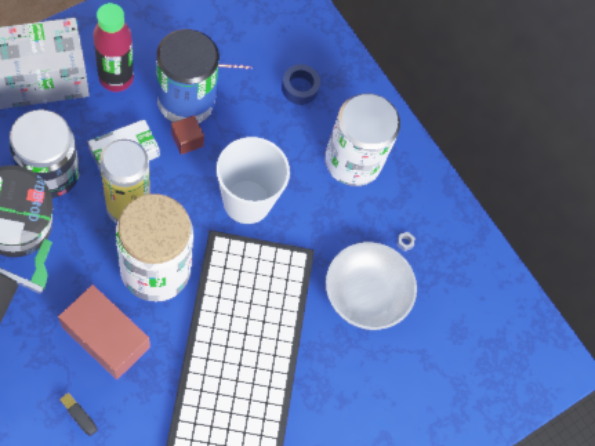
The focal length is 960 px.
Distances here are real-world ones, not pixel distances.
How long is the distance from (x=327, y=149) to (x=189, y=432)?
0.390 meters

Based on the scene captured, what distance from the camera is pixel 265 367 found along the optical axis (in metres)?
1.097

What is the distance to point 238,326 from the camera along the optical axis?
111.1cm

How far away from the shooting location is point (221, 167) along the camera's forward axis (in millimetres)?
1123

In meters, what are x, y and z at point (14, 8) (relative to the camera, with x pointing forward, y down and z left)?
(1.506, -0.333, 0.442)

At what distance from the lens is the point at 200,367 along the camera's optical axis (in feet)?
3.565

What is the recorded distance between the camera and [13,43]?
1153 mm

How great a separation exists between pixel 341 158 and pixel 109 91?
31.2 cm

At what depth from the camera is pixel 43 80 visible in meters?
1.161

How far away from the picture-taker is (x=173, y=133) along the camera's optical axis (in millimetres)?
1197

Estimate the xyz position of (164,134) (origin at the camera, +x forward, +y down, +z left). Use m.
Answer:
(1.213, -0.111, 0.168)

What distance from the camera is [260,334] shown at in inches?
43.74
